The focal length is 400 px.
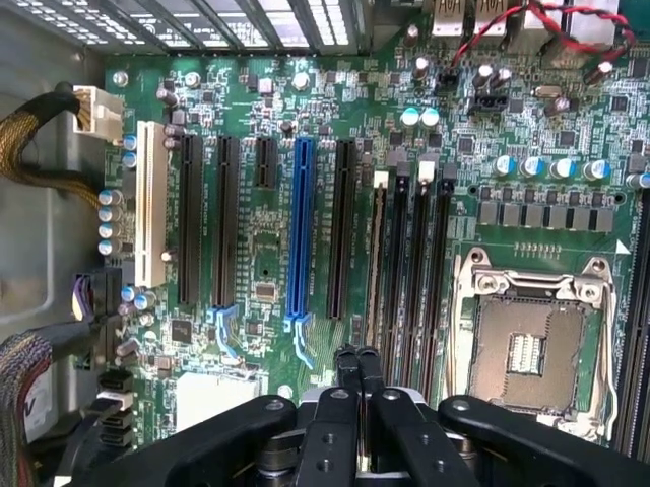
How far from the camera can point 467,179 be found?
0.195m

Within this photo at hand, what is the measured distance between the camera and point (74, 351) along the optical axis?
16.8 centimetres

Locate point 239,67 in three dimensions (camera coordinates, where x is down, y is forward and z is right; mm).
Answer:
(-94, 206, -44)

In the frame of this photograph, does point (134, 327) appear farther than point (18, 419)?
Yes

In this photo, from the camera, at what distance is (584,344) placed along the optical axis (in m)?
0.193

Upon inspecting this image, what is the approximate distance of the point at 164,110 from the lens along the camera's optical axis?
0.696 ft

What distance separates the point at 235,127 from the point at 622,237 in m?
0.198

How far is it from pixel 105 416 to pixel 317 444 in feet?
0.610

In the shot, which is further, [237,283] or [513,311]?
[237,283]

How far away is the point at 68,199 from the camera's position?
20.7cm

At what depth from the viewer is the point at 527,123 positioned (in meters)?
0.188

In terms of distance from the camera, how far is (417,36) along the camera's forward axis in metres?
0.189

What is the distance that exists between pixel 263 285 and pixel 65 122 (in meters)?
0.132

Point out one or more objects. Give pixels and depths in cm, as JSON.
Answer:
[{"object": "CPU socket", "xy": [529, 345], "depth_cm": 19.6}, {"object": "ram", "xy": [378, 258], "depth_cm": 20.1}]

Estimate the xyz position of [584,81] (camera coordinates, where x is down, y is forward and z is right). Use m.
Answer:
(-0.077, 0.183, 0.120)

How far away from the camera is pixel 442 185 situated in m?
0.184

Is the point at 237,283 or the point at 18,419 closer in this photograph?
the point at 18,419

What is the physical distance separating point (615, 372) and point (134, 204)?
0.862ft
